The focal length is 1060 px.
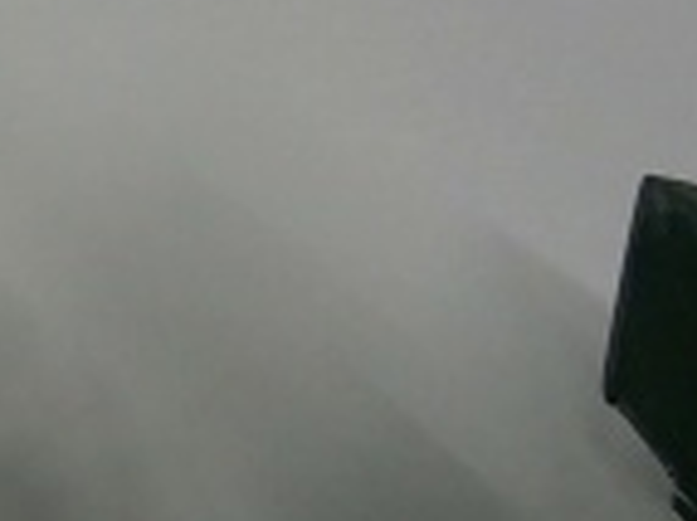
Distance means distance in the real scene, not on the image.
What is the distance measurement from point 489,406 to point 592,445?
14 mm

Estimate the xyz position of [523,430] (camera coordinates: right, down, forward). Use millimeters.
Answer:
(22, 22, 148)

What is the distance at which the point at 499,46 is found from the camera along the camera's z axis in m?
0.19

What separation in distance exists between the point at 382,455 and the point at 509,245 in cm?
4.0

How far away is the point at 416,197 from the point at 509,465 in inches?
1.69

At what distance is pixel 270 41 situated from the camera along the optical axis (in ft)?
0.59

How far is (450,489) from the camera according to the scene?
142 mm

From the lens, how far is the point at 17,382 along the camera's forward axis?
0.451 feet

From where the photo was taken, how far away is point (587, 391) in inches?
6.10

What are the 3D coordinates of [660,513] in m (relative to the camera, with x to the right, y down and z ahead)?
(0.039, 0.032, 0.147)

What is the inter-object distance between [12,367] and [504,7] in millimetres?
108

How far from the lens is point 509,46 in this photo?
0.613 feet

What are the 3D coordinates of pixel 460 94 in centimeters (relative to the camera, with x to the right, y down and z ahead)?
(1.8, -2.7, 17.9)

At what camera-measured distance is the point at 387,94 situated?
176 mm

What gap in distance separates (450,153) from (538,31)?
3.4 cm

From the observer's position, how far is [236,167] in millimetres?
163

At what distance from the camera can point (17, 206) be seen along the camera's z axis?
152 millimetres

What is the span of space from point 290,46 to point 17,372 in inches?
2.91
